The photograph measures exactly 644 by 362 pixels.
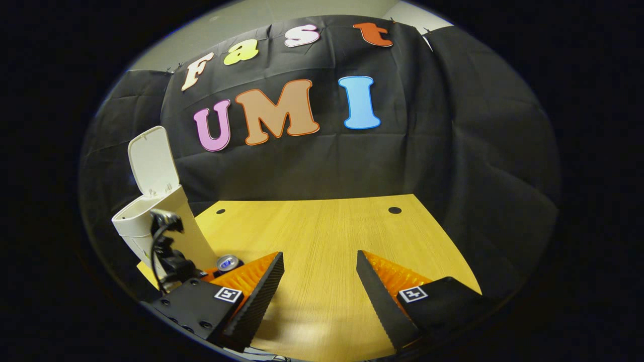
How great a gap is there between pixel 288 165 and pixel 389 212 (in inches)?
19.36

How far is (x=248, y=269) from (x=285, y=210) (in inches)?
23.44

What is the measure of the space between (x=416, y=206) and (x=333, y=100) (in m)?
0.610

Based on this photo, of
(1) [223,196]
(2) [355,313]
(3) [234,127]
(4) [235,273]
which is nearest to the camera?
(4) [235,273]

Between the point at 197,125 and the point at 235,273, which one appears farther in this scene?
the point at 197,125

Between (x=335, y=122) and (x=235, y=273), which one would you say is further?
(x=335, y=122)

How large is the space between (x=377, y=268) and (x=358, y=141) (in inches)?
25.30

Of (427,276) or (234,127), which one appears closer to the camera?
(427,276)

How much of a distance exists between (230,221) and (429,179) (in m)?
0.934

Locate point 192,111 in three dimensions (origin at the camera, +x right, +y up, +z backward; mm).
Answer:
(-705, 551, -612)

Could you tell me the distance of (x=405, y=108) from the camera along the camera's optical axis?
1.766 ft

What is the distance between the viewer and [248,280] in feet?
0.307

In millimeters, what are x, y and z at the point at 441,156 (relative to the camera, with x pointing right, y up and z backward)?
(584, 218, -588)

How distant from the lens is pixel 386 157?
65.4 centimetres

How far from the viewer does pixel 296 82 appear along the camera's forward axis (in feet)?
1.839

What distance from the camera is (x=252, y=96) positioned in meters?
0.598

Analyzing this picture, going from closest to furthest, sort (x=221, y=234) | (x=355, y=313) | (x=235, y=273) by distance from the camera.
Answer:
(x=235, y=273) < (x=355, y=313) < (x=221, y=234)

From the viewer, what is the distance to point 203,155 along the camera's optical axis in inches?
29.31

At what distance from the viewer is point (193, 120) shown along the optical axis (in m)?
0.641

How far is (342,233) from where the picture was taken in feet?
1.667

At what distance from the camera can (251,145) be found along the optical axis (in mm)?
708

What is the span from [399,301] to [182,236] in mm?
398

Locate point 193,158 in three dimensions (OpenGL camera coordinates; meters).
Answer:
(-0.723, 0.260, -0.745)
